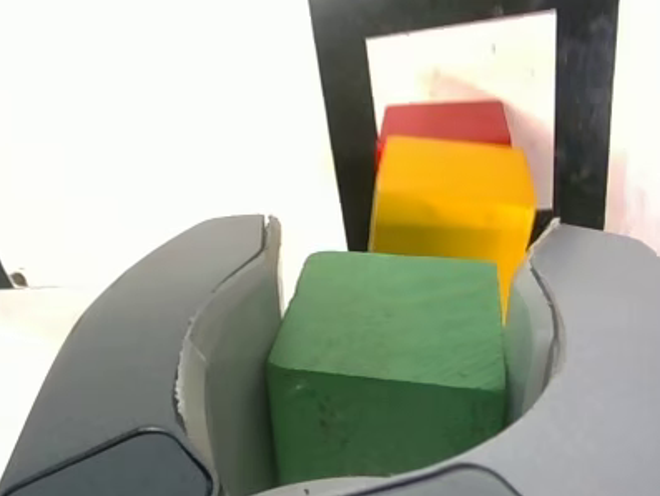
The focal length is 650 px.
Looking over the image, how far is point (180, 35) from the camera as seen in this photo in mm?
238

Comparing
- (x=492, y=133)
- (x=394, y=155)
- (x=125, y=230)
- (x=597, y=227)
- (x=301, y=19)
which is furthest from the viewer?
(x=125, y=230)

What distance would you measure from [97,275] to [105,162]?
2.34 inches

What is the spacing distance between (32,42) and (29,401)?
0.669ft

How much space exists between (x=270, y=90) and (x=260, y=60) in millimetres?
11

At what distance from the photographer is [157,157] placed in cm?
26.3

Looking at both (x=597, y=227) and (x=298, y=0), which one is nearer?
(x=298, y=0)

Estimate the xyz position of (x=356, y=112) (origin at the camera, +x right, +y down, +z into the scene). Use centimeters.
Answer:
(0.9, -4.9, 24.3)

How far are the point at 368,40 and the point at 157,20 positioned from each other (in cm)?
7.7

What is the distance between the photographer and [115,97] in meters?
0.253

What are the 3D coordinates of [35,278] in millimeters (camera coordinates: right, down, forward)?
(-143, 15, 305)

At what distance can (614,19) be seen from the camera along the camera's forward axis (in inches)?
8.51

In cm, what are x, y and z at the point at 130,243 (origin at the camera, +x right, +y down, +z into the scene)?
(-9.0, -0.2, 28.6)

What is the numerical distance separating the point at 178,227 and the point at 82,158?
0.049 metres

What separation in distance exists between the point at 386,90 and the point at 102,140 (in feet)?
0.384

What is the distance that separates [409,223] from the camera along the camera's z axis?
164 mm

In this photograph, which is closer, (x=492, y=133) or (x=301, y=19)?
(x=492, y=133)

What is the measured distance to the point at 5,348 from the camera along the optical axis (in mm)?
332

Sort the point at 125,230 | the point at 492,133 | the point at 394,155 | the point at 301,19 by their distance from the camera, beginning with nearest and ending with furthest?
the point at 394,155, the point at 492,133, the point at 301,19, the point at 125,230

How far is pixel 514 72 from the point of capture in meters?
0.228

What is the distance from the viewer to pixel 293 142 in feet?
0.825

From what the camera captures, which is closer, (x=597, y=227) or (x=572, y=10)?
(x=572, y=10)

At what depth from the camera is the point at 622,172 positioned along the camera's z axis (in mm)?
239
